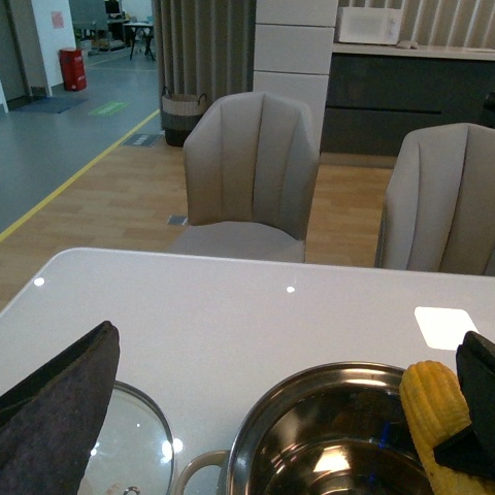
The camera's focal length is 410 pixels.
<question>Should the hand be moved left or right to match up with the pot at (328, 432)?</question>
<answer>Right.</answer>
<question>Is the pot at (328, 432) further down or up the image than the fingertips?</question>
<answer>The pot at (328, 432) is further down in the image.</answer>
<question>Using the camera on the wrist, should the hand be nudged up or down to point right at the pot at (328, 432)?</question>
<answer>The answer is down.</answer>
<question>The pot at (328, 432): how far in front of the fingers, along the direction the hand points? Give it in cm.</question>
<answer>About 16.9 centimetres along the axis.</answer>
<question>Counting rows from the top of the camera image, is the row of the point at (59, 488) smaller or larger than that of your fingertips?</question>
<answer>The row number is larger for the point at (59, 488).</answer>
